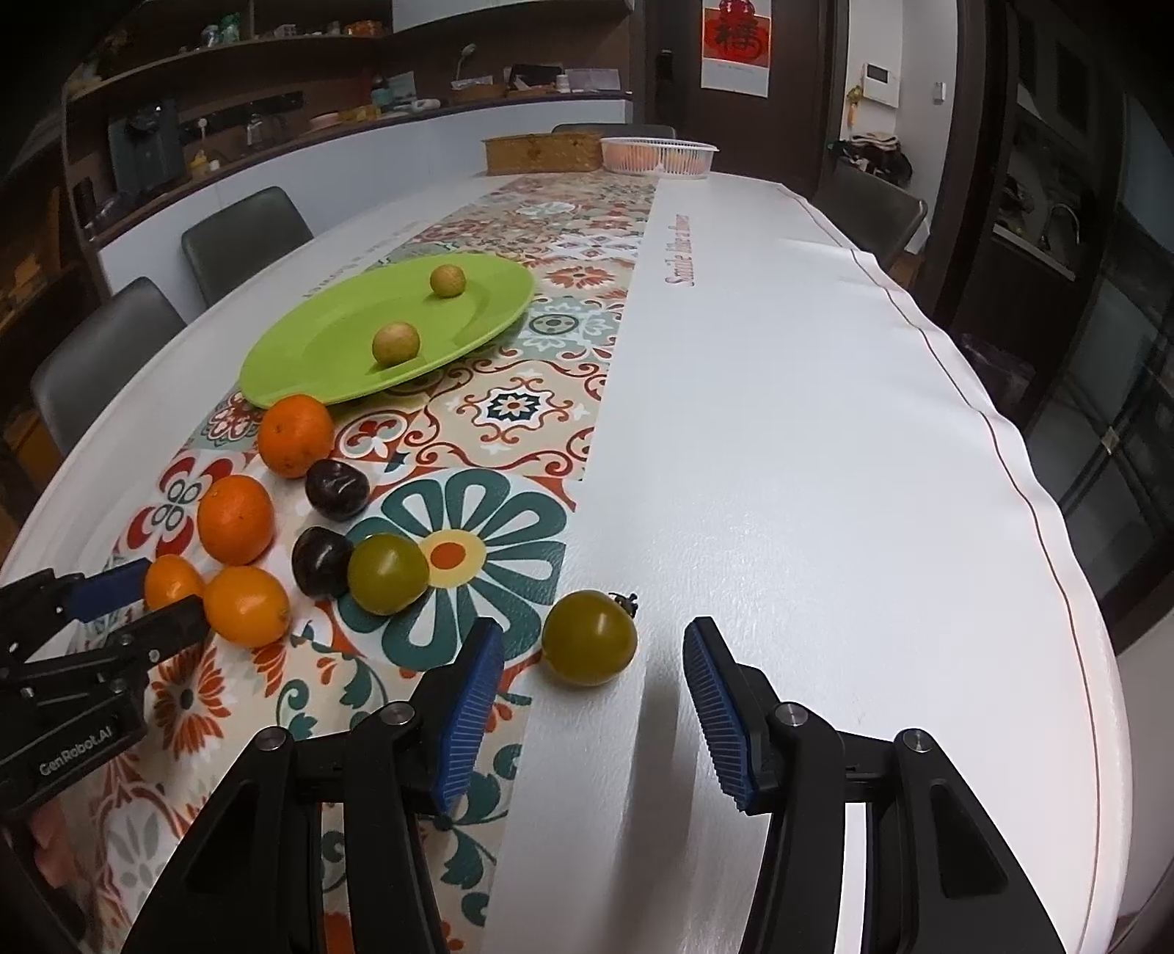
With x increasing toward the image's left edge, which of the dark plum or the green tomato at (589, 637) has the larger x? Answer: the dark plum
To decrease the gap between the dark plum and the green tomato at (589, 637) by moving only the dark plum, do I sweep it right or left in the image? Answer: right
